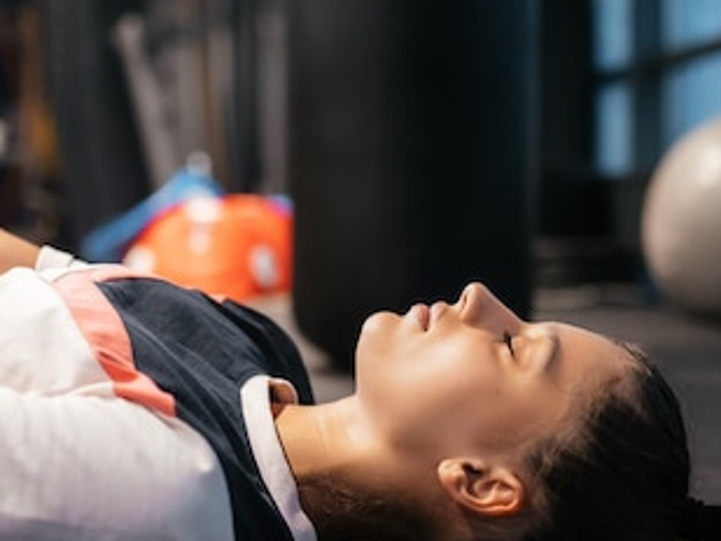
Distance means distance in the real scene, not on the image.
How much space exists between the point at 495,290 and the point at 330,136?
423 mm

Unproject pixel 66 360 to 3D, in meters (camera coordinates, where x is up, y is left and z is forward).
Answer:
(-0.07, 0.23, 1.03)

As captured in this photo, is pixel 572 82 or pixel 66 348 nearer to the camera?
pixel 66 348

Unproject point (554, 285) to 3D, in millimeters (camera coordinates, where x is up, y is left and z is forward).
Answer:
(-58, -735, 4778)

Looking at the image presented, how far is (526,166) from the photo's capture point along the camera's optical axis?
2.43 m

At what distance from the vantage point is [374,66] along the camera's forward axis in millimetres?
2328

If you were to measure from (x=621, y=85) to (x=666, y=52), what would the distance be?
57cm

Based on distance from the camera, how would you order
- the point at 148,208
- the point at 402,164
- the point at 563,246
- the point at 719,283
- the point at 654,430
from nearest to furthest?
the point at 654,430
the point at 402,164
the point at 719,283
the point at 148,208
the point at 563,246

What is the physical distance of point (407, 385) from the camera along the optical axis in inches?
42.1

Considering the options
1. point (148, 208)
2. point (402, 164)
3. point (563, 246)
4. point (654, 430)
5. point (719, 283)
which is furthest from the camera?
point (563, 246)

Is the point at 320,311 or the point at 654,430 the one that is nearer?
the point at 654,430

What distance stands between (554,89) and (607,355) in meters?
4.86

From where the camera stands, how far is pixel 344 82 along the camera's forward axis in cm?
236

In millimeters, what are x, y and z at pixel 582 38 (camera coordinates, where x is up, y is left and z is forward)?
(1061, -1012, 5746)

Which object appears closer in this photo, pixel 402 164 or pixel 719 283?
pixel 402 164

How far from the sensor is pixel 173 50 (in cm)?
526

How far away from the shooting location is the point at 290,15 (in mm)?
2515

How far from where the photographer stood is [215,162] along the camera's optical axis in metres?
5.18

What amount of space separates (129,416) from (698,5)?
4.39m

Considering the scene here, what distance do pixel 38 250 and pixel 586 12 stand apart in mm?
4681

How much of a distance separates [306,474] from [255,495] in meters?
0.07

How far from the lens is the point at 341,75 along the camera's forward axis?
2.37m

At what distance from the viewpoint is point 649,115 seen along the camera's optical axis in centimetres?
516
